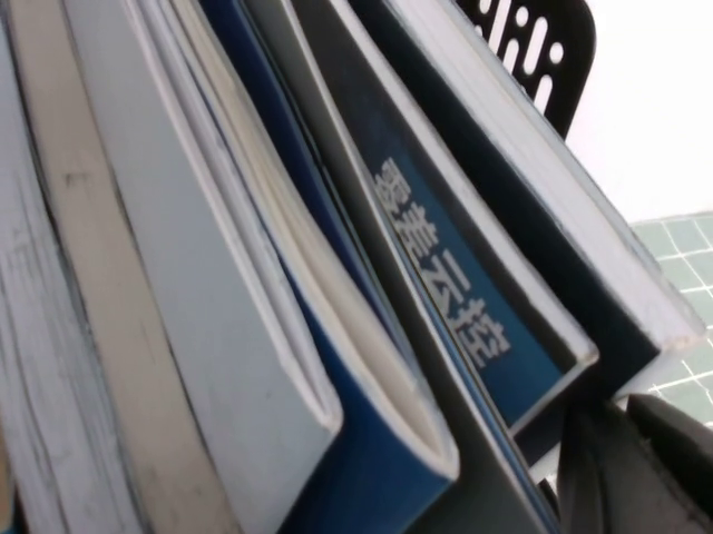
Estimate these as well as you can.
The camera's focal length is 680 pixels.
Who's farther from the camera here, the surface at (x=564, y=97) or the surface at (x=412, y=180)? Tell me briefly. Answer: My answer is the surface at (x=564, y=97).
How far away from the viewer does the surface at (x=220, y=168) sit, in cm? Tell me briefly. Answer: Maybe 10.3 centimetres.
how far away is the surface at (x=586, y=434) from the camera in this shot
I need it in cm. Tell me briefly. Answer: Around 10.2 centimetres.
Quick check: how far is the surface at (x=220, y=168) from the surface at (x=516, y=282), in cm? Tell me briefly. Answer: Somewhere around 4.8 centimetres.
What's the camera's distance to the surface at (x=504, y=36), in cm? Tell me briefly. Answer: Its depth is about 30.9 centimetres.
